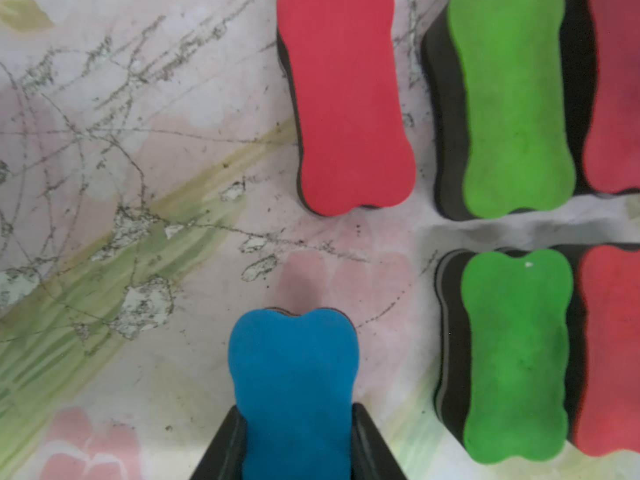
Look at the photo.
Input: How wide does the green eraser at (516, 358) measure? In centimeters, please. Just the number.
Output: 3.5
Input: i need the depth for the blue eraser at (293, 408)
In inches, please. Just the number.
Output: 3.3
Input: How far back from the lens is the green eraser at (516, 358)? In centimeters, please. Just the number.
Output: 10.5
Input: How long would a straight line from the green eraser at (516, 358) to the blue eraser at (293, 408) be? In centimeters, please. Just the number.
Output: 8.2
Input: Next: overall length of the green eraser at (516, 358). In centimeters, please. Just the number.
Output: 6.9
